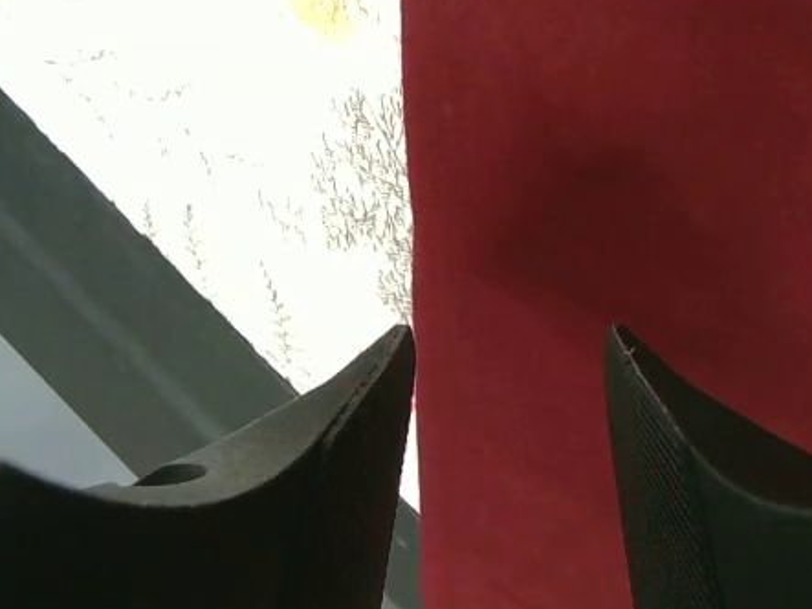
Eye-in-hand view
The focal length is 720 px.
Input: What's the forward offset of the maroon cloth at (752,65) from the fingertips along the tool axis?
Output: Approximately 32 millimeters.
Input: Is the arm lined up on the maroon cloth, give or take 40 millimeters? Write 1 for yes and 0 for no.
Output: 0
